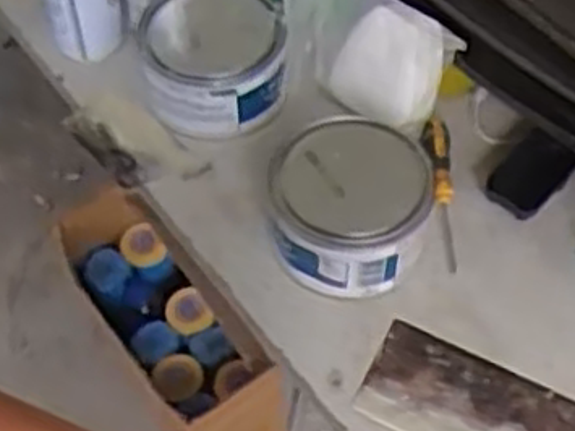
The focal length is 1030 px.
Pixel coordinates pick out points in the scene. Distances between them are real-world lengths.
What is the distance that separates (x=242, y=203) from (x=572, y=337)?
0.304 metres

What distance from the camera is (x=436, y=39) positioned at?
2.908 feet

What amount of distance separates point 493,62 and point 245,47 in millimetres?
212

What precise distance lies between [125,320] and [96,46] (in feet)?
1.734

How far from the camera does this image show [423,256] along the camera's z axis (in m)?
0.855

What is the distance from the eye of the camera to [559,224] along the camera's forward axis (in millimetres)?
873

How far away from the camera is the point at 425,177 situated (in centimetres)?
81.7

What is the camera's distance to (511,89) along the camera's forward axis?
87.2cm

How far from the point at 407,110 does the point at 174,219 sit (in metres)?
0.225

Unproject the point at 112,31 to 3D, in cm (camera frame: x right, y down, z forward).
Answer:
(-16.5, -17.4, 98.3)

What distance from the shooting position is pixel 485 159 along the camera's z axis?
91.7 cm

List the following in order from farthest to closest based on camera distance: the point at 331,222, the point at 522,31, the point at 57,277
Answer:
the point at 57,277 → the point at 522,31 → the point at 331,222

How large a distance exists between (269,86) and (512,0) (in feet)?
0.763

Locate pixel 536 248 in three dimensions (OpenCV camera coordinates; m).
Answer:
(0.212, 0.028, 0.864)

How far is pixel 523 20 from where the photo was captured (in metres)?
0.898

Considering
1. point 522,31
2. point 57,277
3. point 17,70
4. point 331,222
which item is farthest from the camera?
point 17,70

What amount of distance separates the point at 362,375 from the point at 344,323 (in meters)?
0.048

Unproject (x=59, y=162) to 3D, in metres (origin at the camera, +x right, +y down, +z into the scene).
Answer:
(-0.389, -0.090, 1.784)

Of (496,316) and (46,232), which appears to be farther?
(46,232)

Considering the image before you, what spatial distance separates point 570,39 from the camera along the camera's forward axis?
34.62 inches

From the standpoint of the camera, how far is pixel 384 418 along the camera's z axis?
30.50 inches

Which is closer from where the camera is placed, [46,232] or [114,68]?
[114,68]

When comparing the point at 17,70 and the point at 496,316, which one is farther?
the point at 17,70
